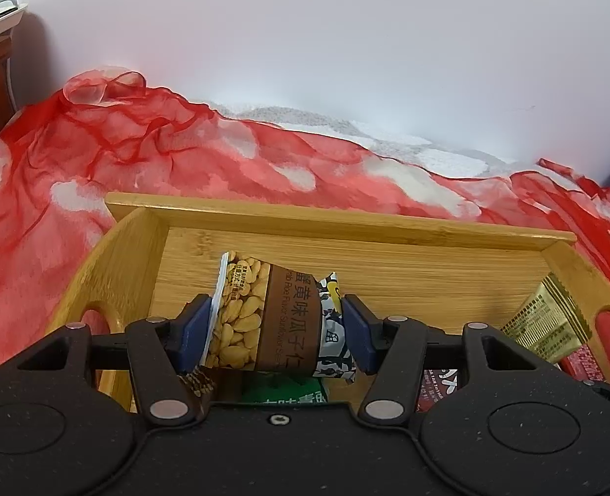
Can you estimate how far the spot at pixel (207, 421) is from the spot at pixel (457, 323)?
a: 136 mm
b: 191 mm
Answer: b
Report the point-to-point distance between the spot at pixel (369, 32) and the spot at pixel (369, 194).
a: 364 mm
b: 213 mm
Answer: b
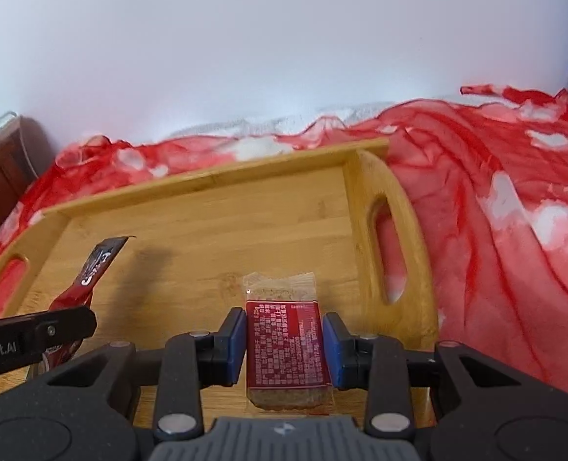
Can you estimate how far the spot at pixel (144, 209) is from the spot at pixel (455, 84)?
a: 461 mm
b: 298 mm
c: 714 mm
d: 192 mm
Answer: a
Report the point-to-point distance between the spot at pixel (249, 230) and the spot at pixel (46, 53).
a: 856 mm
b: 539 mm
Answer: b
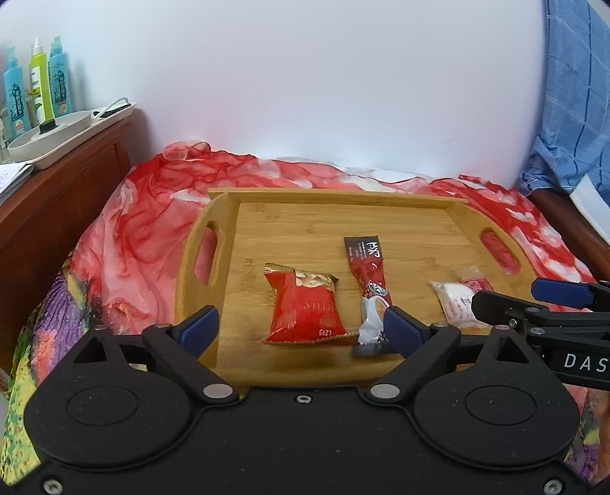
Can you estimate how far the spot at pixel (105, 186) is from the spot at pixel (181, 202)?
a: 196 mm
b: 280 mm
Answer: a
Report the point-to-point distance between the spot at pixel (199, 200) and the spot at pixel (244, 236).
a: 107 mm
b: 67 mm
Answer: a
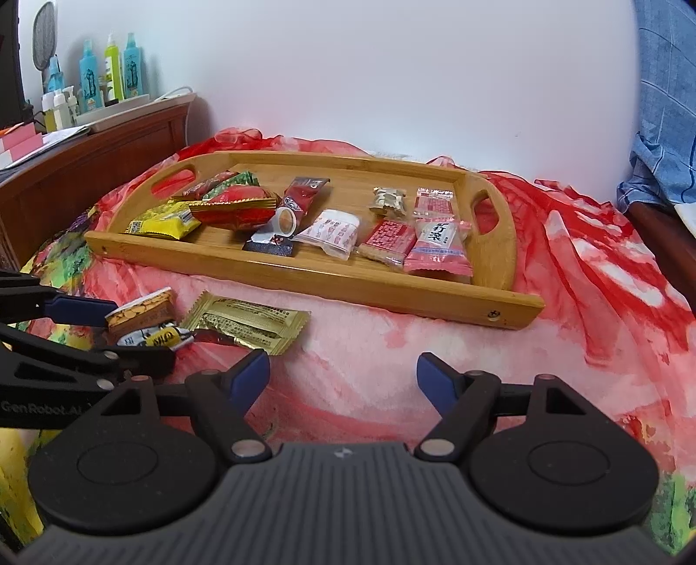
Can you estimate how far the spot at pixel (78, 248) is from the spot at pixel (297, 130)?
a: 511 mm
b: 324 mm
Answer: a
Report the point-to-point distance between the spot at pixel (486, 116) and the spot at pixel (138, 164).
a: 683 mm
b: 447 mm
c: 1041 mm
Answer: a
